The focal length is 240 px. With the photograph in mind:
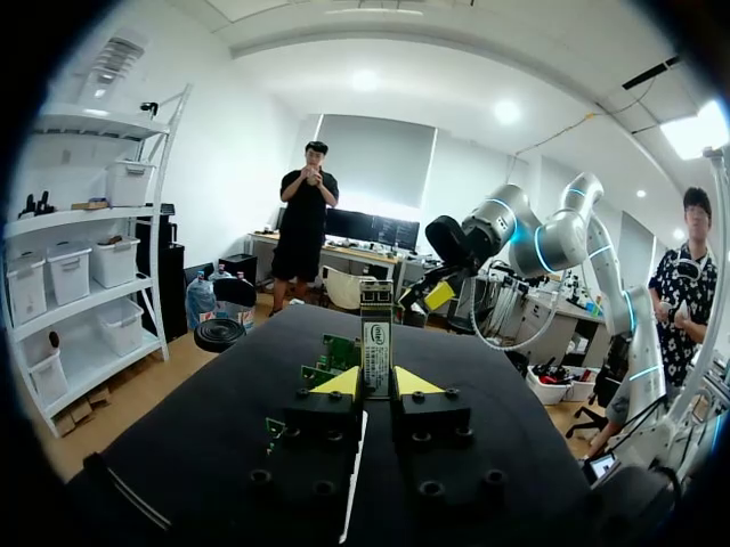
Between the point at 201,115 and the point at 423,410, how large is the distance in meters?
2.484

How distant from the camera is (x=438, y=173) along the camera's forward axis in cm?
278.5

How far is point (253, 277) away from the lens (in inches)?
95.55

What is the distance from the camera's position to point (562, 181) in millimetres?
2360

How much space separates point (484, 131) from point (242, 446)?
3363 millimetres

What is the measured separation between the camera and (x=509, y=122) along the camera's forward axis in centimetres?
195.7

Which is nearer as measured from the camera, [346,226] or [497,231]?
[497,231]

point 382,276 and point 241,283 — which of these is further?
point 382,276

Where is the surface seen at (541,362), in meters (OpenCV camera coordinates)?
(1.418, 0.724, 1.614)

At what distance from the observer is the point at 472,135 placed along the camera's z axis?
2.571 metres

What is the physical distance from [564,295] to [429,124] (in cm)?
279.9

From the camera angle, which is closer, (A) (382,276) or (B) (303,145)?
(A) (382,276)

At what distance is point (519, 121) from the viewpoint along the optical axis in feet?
6.069

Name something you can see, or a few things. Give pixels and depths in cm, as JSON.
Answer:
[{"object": "optical module", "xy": [376, 329], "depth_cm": 11.8}]

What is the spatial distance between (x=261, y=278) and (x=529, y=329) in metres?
3.227

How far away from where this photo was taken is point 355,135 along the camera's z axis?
111.46 inches

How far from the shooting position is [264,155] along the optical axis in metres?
2.424

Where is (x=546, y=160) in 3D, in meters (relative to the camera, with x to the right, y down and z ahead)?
(2.317, -1.612, 2.346)
